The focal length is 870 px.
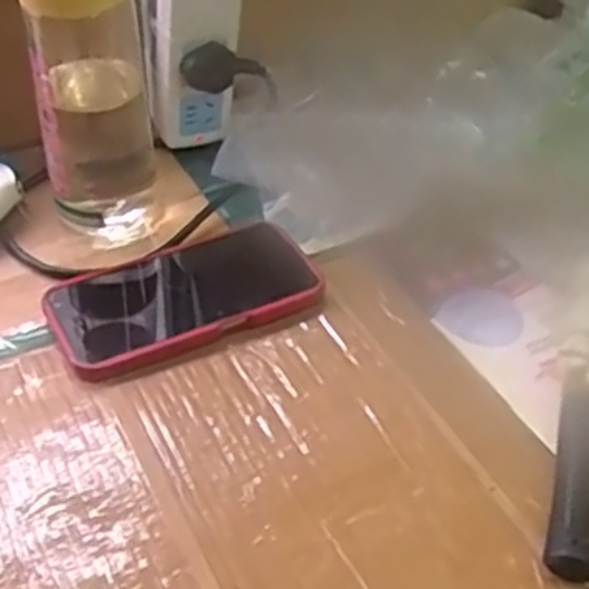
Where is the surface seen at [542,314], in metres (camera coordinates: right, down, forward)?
(0.150, 0.012, 0.549)

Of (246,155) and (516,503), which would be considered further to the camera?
(246,155)

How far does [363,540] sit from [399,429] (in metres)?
0.07

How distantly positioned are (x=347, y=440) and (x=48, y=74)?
0.28m

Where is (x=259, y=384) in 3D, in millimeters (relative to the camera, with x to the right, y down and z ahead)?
(-21, 52, 501)

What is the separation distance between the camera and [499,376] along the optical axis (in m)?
0.52

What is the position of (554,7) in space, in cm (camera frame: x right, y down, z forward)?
(22.1, -24.7, 77.2)

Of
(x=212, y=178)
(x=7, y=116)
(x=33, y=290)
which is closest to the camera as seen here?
(x=33, y=290)

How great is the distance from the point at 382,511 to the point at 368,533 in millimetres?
15

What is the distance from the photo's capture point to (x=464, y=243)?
585 millimetres

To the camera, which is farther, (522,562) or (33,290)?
(33,290)

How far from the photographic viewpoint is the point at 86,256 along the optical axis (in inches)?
22.50

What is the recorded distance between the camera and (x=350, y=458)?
471mm

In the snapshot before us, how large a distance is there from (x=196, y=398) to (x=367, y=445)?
3.81 inches

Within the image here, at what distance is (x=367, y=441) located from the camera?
1.570 ft

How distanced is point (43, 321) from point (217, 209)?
5.88 inches

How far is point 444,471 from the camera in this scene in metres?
0.47

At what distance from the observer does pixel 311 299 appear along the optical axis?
0.54m

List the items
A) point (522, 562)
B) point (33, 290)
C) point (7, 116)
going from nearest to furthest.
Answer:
1. point (522, 562)
2. point (33, 290)
3. point (7, 116)

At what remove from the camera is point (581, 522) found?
17.07 inches

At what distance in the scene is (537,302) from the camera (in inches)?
21.90

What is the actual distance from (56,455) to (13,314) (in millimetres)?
116

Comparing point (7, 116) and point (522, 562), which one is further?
point (7, 116)
